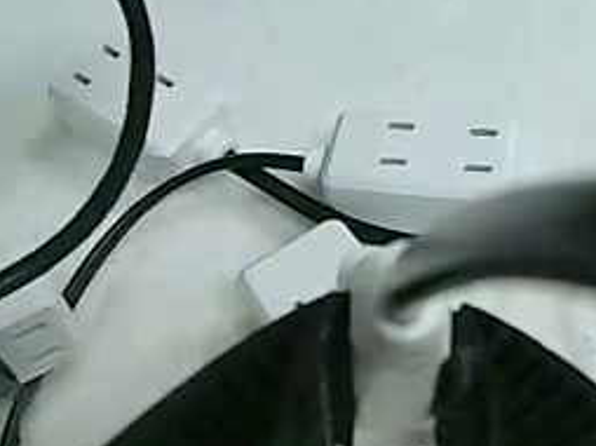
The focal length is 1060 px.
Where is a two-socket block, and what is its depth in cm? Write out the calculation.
Pixel: (418, 153)
Endpoints: (318, 170), (510, 176)
Size in the image = sqrt((510 - 318)**2 + (176 - 170)**2) = 192 px
Actual size ~ 5.0 cm
Distance from the camera = focal length * actual size / size in the image = 1060 * 5.0 / 192 = 27.6 cm
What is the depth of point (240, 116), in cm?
31.2
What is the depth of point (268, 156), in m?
0.290
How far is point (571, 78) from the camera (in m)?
0.306
